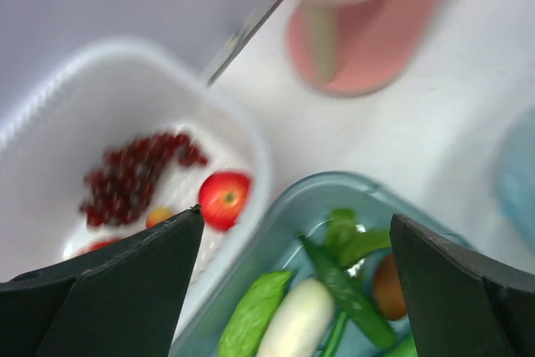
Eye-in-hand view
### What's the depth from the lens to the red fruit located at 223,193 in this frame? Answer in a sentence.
The camera is 36.6 centimetres from the red fruit located at 223,193.

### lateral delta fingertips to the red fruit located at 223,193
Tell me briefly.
Around 9.0 centimetres to the left.

